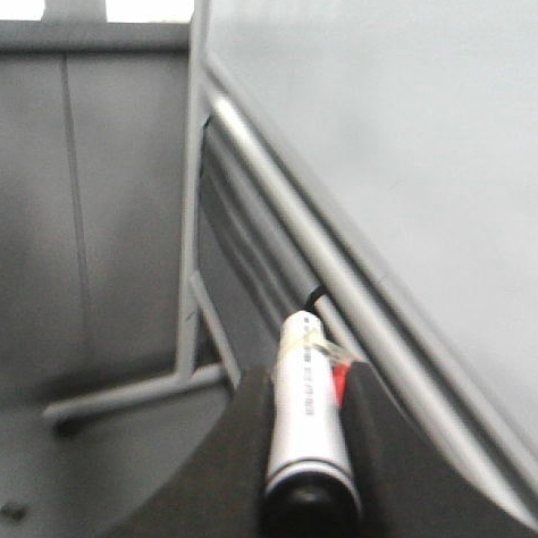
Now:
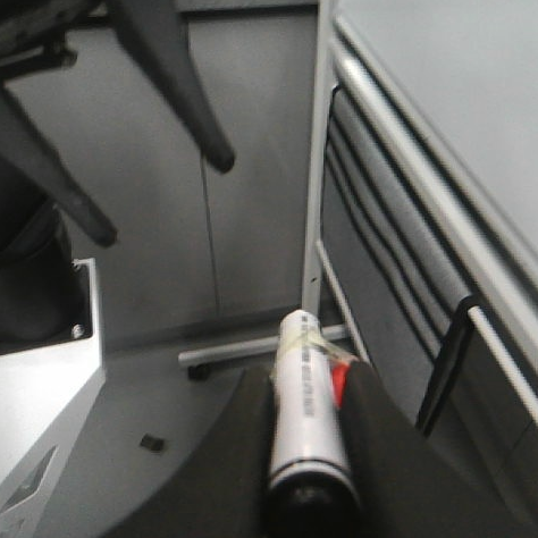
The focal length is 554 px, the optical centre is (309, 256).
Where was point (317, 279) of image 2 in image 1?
[192, 315]
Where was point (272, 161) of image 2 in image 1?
[145, 200]
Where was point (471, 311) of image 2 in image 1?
[318, 301]
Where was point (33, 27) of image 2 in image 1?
moved
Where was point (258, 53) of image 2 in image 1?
[128, 95]
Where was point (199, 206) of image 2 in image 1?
[68, 245]
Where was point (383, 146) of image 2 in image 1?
[245, 173]
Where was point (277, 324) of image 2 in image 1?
[154, 371]
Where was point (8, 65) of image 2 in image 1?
moved
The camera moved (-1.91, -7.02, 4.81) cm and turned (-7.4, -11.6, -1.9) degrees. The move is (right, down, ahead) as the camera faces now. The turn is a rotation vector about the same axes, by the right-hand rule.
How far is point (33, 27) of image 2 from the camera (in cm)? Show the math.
Match in image 1: it moved, so can't triangulate
Depth ~ 18.7 cm
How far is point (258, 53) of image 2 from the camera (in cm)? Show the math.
Match in image 1: (128, 95)
Lens distortion: small
Corrected for the turn = (128, 95) rotated by (7.4, 11.6, 1.9) degrees = (247, 19)
Disparity in y = 19 - 53 = -34 px
Pixels from centre = 19 - 256 = -237 px
Depth = (focal length * move down - pixels from centre * move ahead) / disparity = (554 * (-7.02) - (-237) * 4.81) / (-34) = (-3889.08 - (-1139.97)) / (-34) = -2749.11 / (-34) = 80.9 cm
